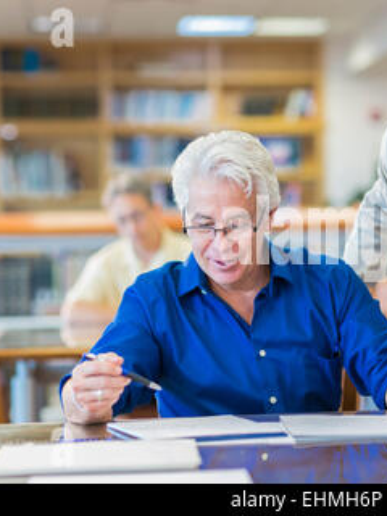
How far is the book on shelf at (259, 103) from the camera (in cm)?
784.0
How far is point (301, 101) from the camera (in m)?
7.887
